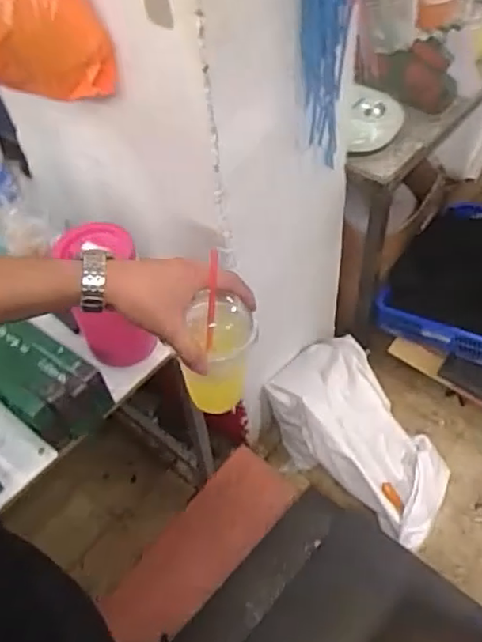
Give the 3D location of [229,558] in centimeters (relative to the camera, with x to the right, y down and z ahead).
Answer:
(-3.0, 61.4, 165.4)

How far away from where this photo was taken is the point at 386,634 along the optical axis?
5.087ft

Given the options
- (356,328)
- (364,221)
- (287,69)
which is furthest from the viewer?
(356,328)

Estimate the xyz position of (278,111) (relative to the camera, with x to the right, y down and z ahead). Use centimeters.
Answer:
(7.9, -43.7, 130.3)

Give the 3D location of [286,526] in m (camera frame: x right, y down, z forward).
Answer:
(0.120, 0.536, 1.669)

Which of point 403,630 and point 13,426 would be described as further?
point 403,630

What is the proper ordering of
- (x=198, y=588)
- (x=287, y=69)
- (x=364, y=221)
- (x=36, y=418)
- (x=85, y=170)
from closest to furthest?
(x=36, y=418) → (x=287, y=69) → (x=85, y=170) → (x=198, y=588) → (x=364, y=221)

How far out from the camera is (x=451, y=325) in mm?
1860

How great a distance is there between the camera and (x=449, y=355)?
1869 millimetres

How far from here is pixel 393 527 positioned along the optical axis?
1.60m

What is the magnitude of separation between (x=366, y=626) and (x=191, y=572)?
0.45m

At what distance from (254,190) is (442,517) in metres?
1.07

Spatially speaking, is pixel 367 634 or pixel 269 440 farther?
pixel 269 440

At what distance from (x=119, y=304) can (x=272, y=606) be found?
1265mm

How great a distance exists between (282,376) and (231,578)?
0.53 meters

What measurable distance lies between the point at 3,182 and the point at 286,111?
0.59 meters

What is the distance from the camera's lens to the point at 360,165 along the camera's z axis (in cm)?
159.6

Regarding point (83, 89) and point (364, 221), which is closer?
point (83, 89)

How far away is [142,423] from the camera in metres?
1.97

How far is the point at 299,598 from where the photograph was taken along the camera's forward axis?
1.59m

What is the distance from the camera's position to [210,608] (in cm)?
154.4

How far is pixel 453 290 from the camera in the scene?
1983 millimetres

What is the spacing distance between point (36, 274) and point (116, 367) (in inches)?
24.94
